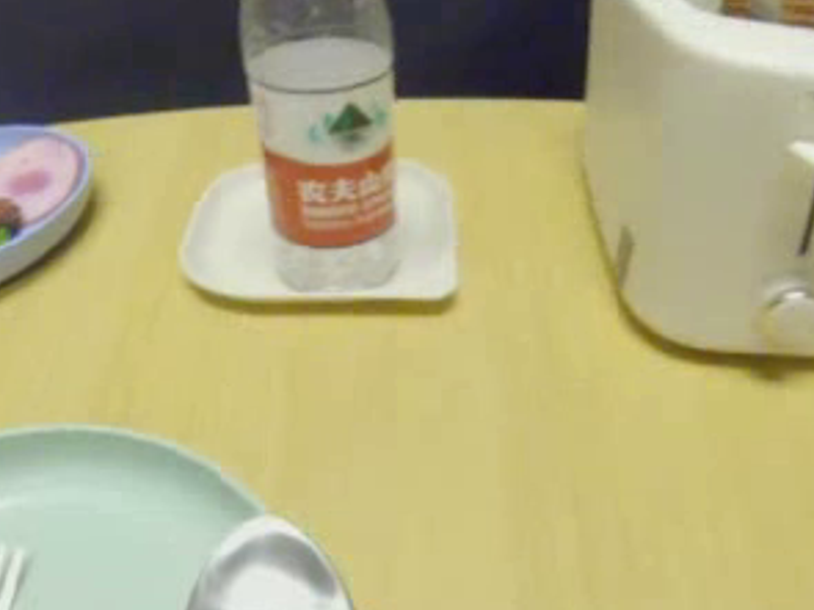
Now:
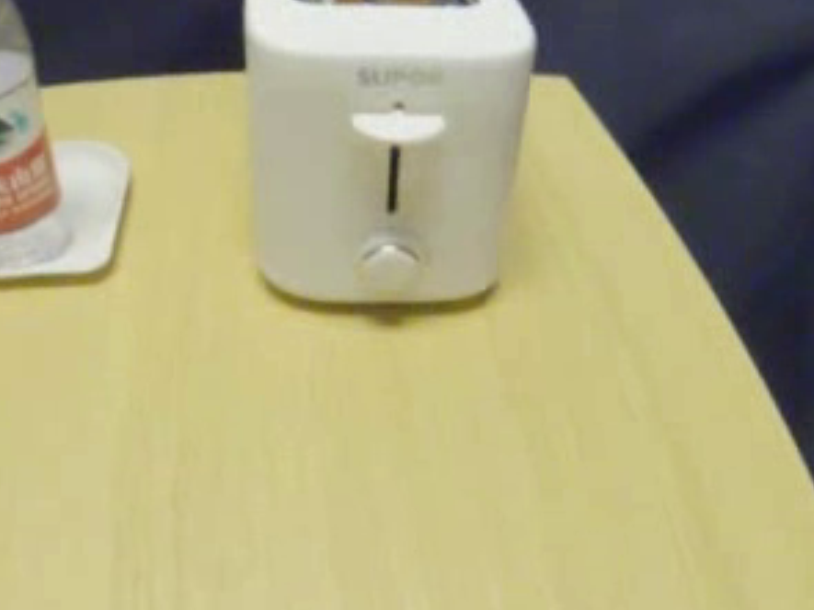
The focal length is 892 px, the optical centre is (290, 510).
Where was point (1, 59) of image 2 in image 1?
[354, 45]
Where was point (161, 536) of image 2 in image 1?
out of view
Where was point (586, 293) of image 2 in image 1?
out of view
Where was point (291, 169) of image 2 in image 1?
[704, 198]
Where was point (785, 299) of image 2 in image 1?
out of view
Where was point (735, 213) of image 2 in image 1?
out of view
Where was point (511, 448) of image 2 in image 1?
out of view
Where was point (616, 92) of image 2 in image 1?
out of view
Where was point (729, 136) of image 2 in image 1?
out of view
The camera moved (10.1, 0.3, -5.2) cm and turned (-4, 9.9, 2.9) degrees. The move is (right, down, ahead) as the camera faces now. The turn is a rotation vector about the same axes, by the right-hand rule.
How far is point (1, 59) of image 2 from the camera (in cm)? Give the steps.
In image 1: (354, 45)
Lens distortion: too large to triangulate
Estimated depth ≈ 34.6 cm
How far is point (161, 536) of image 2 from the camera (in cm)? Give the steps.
In image 1: out of view, so can't triangulate
Estimated depth ≈ 36.5 cm
